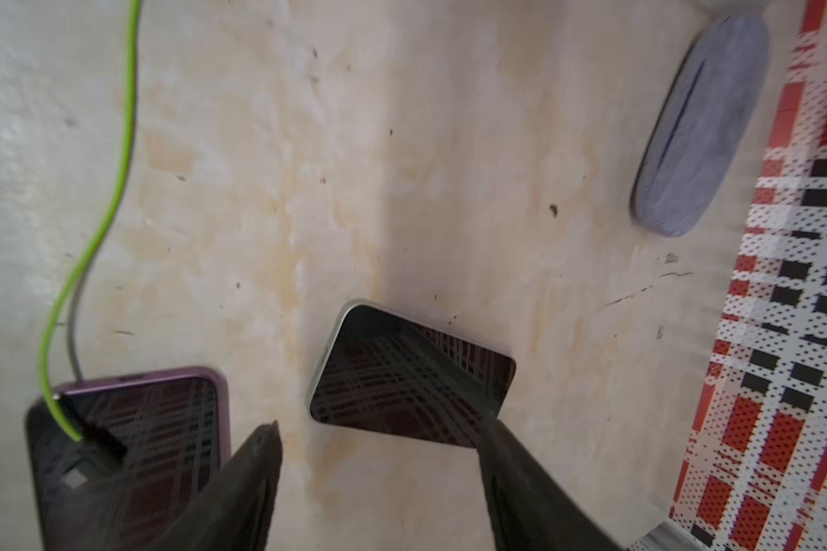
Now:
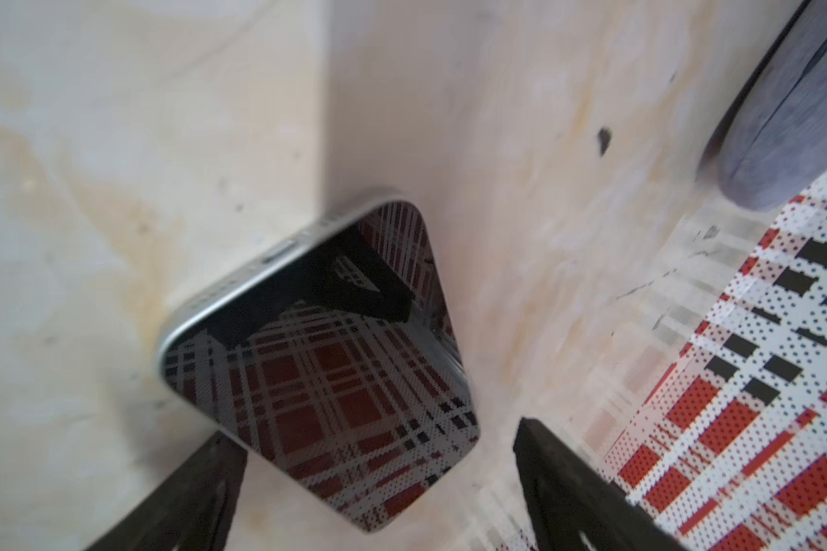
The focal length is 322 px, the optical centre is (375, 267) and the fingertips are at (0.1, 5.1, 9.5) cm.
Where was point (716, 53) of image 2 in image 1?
[606, 162]
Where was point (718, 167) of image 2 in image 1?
[637, 215]
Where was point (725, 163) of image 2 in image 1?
[638, 212]
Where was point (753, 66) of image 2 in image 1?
[638, 161]
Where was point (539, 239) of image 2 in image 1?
[532, 262]
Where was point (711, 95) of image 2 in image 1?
[614, 180]
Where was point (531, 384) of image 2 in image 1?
[557, 369]
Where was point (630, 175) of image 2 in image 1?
[579, 226]
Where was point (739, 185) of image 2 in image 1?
[649, 223]
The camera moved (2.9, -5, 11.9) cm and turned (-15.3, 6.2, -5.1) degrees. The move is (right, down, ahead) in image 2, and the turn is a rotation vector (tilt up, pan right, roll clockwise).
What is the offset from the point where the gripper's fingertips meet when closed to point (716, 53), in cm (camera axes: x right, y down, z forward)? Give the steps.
Same point in image 1: (606, 162)
Lens distortion: small
Corrected for the turn = (606, 162) rotated by (15.3, -6.2, 5.1) degrees = (593, 90)
Shift in x = 593 − 716 = -123 px
Pixels from centre = 593 − 375 = 218 px
Depth = (focal length × move right − pixels from centre × move ahead) ÷ shift = (322 × 2.9 − 218 × 11.9) ÷ (-123) = (933.8 − 2594.2) ÷ (-123) = -1660.4 ÷ (-123) = 13.5 cm
Right of the camera ≈ 14.4 cm
Down from the camera ≈ -8.4 cm
From the fingertips = (right, down, depth) − fingertips = (14.4, -8.4, 13.5) − (0.1, 5.1, 9.5) = (14.3, -13.5, 4.0) cm
Between the fingers? no
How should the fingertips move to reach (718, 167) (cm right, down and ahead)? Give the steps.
Same point in image 1: (637, 215)
Lens distortion: small
Corrected for the turn = (637, 215) rotated by (15.3, -6.2, 5.1) degrees = (606, 152)
Shift in x = 606 − 718 = -112 px
Pixels from centre = 606 − 375 = 231 px
Depth = (focal length × move right − pixels from centre × move ahead) ÷ shift = (322 × 2.9 − 231 × 11.9) ÷ (-112) = (933.8 − 2748.9) ÷ (-112) = -1815.1 ÷ (-112) = 16.2 cm
Right of the camera ≈ 17.3 cm
Down from the camera ≈ -4.7 cm
From the fingertips = (right, down, depth) − fingertips = (17.3, -4.7, 16.2) − (0.1, 5.1, 9.5) = (17.2, -9.8, 6.7) cm
Between the fingers? no
